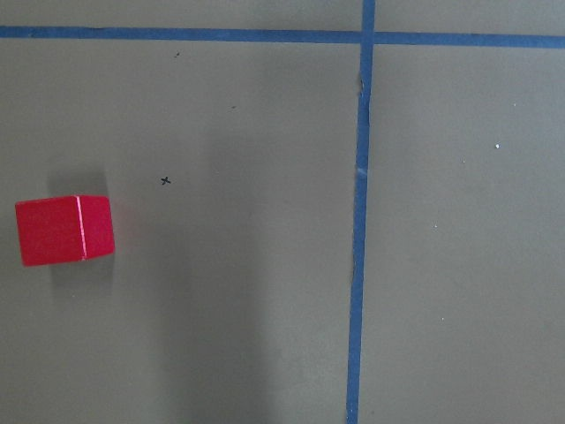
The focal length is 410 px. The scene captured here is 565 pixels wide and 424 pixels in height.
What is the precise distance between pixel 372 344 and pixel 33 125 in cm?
34.6

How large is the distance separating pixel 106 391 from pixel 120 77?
272 millimetres

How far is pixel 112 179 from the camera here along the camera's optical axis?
0.351m

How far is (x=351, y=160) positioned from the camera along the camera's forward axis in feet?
1.126

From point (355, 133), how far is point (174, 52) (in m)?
0.168

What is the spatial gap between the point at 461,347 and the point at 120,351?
0.292m

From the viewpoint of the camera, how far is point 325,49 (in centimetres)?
34.1

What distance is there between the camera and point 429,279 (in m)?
0.344

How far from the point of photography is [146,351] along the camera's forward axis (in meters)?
0.353

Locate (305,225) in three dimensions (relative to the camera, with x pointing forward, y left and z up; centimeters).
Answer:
(34.6, -1.8, -1.3)

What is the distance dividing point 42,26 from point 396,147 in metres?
0.319

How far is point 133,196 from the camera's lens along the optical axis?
350 millimetres

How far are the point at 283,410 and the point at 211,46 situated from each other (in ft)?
1.037

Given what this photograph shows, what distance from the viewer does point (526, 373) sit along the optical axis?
0.344 metres

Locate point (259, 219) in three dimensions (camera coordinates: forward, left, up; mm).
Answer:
(347, 20, -8)

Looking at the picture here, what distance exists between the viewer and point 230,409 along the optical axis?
35.2 centimetres

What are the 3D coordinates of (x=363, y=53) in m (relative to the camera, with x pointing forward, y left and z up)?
(0.340, -0.066, 0.131)

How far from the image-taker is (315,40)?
34.1 cm

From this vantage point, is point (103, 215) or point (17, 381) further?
point (17, 381)
